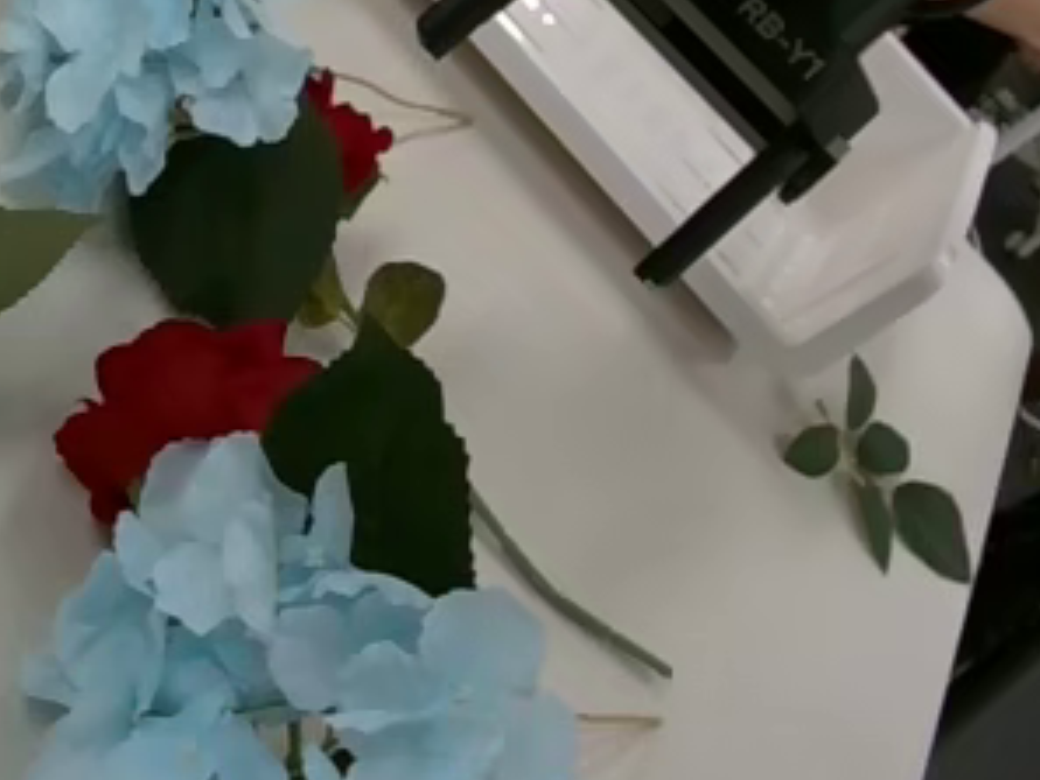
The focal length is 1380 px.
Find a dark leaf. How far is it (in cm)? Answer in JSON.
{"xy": [407, 473], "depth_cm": 37.0}
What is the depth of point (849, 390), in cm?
82.1
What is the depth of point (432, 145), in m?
0.709
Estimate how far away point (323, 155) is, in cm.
51.4
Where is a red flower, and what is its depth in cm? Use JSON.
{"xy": [155, 390], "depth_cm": 43.1}
